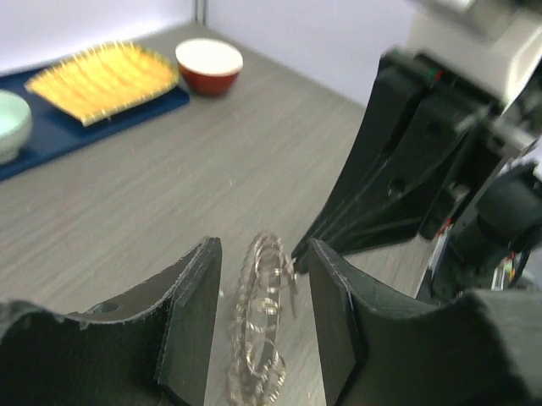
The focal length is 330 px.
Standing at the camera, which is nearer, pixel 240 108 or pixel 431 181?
pixel 431 181

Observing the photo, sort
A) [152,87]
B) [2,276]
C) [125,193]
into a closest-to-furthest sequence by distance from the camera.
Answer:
1. [2,276]
2. [125,193]
3. [152,87]

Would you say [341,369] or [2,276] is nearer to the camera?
[341,369]

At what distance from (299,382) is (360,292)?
0.924 feet

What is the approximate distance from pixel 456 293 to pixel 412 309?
416 mm

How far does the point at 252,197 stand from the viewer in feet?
1.539

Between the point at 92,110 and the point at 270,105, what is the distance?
30.3 centimetres

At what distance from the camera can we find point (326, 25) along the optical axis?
678mm

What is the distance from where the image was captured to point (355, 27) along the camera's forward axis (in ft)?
2.129

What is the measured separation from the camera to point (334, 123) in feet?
2.070

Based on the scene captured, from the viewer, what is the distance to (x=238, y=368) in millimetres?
311

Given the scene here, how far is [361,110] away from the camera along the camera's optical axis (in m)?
0.684

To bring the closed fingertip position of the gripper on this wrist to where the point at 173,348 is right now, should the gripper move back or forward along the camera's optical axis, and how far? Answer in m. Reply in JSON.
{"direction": "back", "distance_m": 0.074}

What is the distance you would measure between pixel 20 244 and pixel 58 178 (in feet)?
0.339

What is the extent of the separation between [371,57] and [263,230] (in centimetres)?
45.1

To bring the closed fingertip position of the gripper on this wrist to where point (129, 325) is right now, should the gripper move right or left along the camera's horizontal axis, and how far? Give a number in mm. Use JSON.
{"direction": "left", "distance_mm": 19}

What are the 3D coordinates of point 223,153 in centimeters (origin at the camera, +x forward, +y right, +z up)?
(51.9, -7.4, 8.0)

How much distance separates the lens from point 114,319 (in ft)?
0.198

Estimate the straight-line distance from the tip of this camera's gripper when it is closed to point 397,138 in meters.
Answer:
0.085

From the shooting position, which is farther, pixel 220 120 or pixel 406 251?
pixel 220 120

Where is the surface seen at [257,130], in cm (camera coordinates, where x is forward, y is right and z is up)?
(57.1, -2.5, 12.7)

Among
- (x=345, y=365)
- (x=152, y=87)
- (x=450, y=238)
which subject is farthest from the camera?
(x=152, y=87)

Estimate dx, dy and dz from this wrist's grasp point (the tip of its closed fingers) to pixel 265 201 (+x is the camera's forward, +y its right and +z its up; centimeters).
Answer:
(32.0, -0.6, 2.2)

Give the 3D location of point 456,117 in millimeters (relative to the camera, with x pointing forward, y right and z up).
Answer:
(136, 76, 36)

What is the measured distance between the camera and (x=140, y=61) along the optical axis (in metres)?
0.603

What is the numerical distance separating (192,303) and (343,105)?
2.147ft

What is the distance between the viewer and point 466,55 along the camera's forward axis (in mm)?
138
